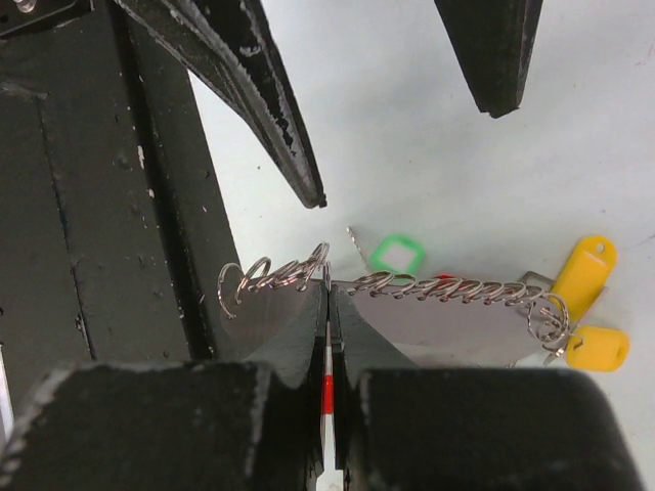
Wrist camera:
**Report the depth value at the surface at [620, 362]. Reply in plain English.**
The surface at [620, 362] appears at a camera distance of 20.2 cm.

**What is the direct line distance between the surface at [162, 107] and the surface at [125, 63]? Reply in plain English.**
The estimated distance from the surface at [125, 63] to the surface at [162, 107] is 3.6 cm.

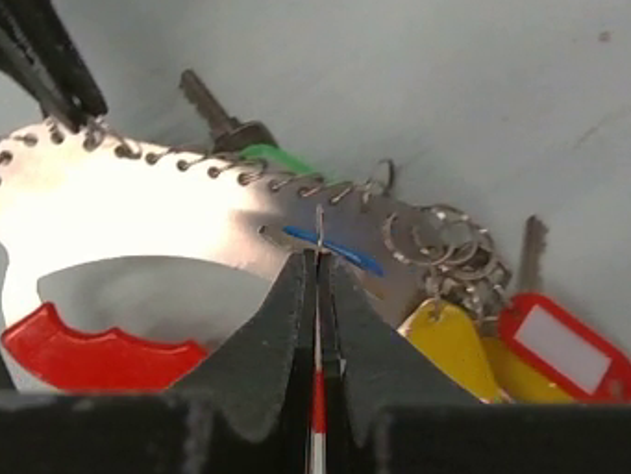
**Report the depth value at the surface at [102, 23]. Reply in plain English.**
The surface at [102, 23] appears at a camera distance of 28.7 cm.

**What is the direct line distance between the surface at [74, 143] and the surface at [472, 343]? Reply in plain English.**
The estimated distance from the surface at [472, 343] to the surface at [74, 143] is 14.0 cm.

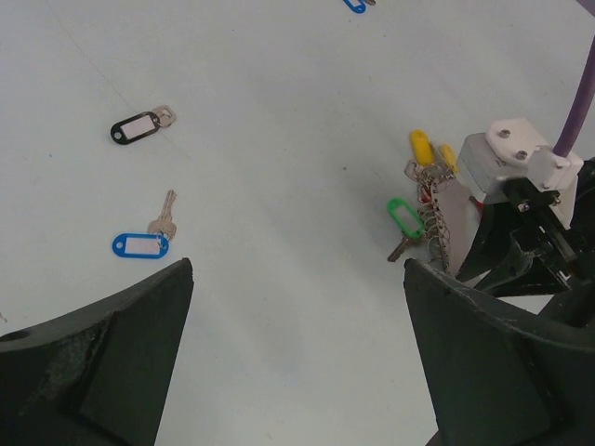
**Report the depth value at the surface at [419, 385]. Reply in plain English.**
The surface at [419, 385] appears at a camera distance of 33.3 cm.

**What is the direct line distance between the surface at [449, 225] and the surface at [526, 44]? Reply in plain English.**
The estimated distance from the surface at [526, 44] to the surface at [449, 225] is 33.5 cm.

